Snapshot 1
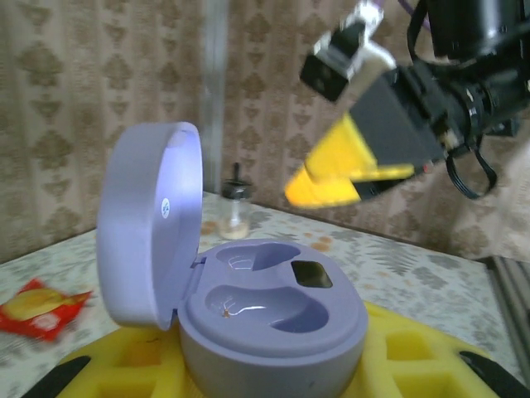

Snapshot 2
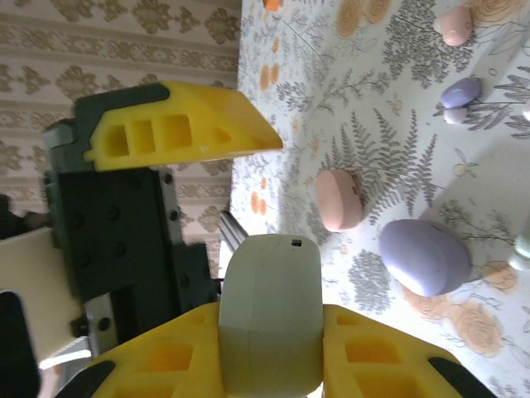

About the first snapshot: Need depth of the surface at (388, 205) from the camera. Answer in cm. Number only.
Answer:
75.3
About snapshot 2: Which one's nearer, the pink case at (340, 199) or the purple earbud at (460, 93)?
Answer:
purple earbud
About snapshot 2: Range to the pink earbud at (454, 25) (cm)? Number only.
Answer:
19.0
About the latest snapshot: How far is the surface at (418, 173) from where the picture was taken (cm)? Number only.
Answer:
23.3
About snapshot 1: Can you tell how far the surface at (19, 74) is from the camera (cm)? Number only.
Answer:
47.6
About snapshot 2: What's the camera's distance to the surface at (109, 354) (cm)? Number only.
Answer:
6.5
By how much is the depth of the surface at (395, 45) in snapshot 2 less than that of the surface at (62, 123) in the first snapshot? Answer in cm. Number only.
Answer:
29.8
